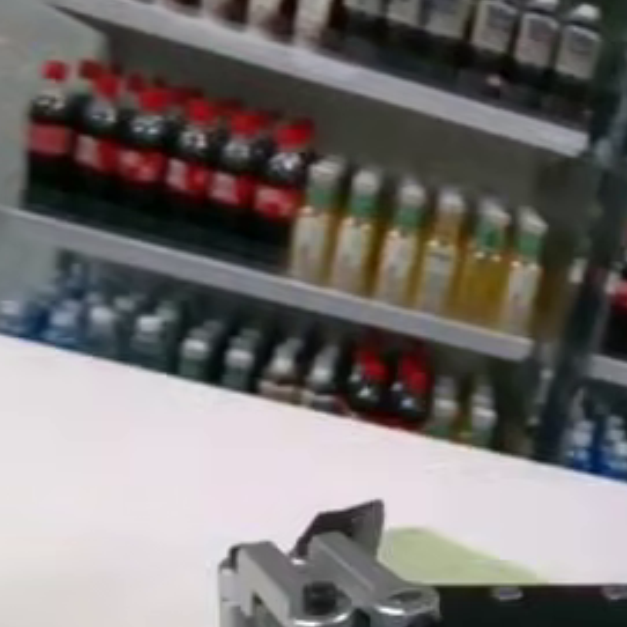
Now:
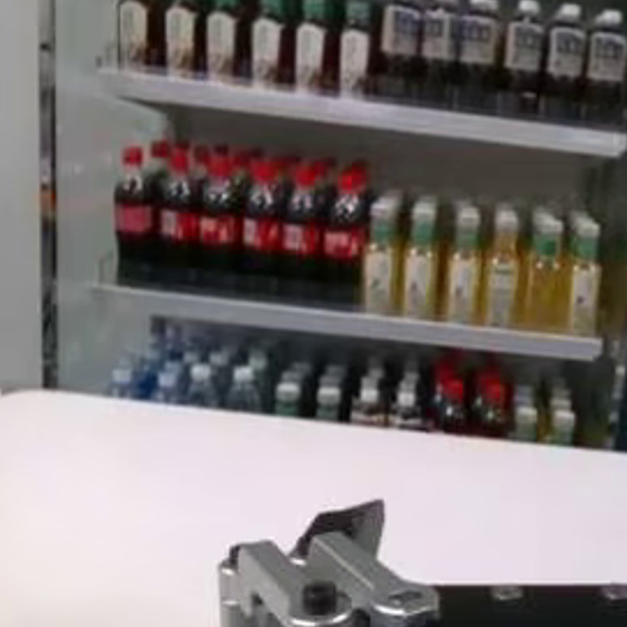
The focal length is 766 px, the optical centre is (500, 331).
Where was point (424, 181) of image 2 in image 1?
[371, 150]
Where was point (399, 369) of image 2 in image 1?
[318, 342]
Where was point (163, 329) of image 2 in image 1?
[68, 264]
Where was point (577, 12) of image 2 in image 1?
[553, 1]
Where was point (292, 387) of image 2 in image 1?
[200, 345]
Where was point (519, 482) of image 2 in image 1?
[420, 481]
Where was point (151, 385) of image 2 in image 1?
[44, 322]
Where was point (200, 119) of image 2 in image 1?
[138, 45]
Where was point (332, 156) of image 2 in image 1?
[277, 108]
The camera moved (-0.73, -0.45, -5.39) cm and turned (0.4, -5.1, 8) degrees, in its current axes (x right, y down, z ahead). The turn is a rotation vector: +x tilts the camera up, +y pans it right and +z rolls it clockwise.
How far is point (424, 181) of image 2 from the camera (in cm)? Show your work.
Same point in image 1: (371, 150)
Lens distortion: small
With the camera's turn undone = (371, 150) rotated by (-0.4, 5.1, -8) degrees = (417, 173)
Disparity in y = 173 − 181 = -8 px, too small to triangulate
Depth by eye ≈ 159.0 cm
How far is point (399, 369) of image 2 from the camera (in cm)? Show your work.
Same point in image 1: (318, 342)
Lens distortion: small
With the camera's turn undone = (318, 342) rotated by (-0.4, 5.1, -8) degrees = (392, 367)
Disparity in x = 392 − 399 = -7 px, too small to triangulate
Depth by eye ≈ 156.0 cm
